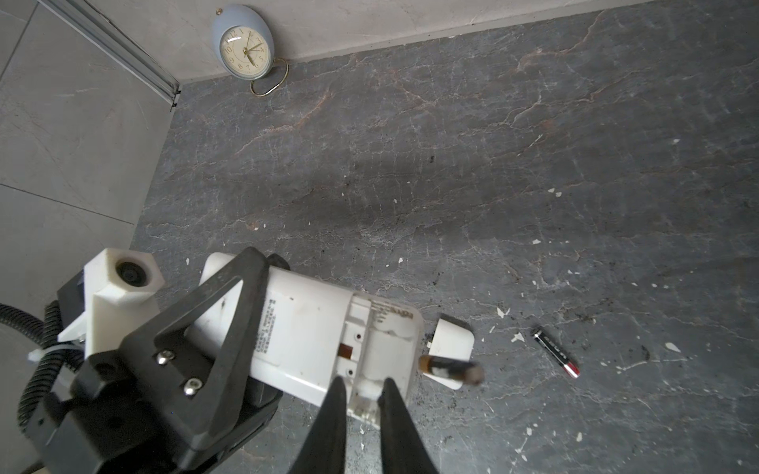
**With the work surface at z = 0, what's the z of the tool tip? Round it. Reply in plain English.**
The tips are 20 cm up.

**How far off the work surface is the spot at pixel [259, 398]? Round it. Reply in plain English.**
It's 16 cm up.

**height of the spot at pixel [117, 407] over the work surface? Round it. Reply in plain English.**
It's 21 cm up.

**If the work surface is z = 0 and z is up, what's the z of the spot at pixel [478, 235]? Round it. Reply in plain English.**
Its height is 0 cm.

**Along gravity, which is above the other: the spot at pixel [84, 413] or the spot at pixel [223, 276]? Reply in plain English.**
The spot at pixel [84, 413] is higher.

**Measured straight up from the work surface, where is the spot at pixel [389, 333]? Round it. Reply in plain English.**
Its height is 17 cm.

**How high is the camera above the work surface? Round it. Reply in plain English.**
It's 30 cm up.

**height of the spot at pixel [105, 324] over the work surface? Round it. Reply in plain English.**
It's 19 cm up.

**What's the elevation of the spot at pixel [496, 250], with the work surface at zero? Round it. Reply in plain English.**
It's 0 cm up.

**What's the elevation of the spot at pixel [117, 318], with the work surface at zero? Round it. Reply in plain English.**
It's 19 cm up.

